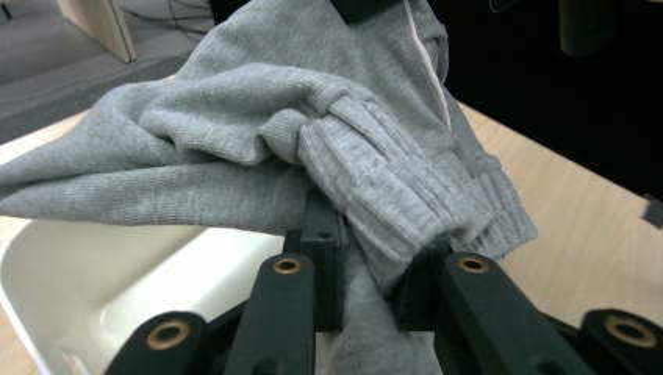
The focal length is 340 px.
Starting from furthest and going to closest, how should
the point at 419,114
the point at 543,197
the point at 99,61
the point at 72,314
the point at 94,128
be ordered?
the point at 99,61
the point at 543,197
the point at 72,314
the point at 419,114
the point at 94,128

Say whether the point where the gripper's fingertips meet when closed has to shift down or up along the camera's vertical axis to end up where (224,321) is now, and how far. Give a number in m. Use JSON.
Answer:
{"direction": "down", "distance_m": 0.019}

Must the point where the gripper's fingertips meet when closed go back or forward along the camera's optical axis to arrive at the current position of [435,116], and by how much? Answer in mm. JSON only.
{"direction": "forward", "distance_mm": 53}

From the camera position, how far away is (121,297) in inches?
9.73

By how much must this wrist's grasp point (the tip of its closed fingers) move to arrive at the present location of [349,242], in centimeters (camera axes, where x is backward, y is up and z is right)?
(2.1, -0.8, -0.5)

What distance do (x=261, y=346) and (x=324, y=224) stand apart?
3.9 centimetres

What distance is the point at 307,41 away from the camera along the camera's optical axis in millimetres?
166

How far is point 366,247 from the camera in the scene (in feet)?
0.288

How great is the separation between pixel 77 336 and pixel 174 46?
74.11 inches

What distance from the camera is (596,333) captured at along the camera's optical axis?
2.26 inches

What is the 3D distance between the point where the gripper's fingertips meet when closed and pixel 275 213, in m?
0.031

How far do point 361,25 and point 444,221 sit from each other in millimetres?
122

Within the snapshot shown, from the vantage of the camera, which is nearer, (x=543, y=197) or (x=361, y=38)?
(x=361, y=38)

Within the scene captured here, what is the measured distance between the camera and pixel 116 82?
59.76 inches

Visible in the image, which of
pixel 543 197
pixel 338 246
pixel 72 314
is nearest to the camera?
pixel 338 246

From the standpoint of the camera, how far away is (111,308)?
24.1 cm

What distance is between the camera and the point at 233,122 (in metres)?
0.112

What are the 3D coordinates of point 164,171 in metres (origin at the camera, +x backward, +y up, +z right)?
(-0.105, 0.005, -0.052)

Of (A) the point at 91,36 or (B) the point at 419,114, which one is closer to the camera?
(B) the point at 419,114

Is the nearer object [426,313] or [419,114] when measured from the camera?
[426,313]

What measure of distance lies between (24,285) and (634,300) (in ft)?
1.504

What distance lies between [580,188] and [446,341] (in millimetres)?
416

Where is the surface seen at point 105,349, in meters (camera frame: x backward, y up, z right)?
(-0.223, -0.107, -0.150)

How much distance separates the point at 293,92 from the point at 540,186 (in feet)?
1.253

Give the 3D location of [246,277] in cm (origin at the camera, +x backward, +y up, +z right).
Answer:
(-27.4, -7.2, -6.9)

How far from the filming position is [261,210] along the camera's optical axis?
12.2 cm

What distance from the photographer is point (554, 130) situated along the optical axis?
2.348 ft
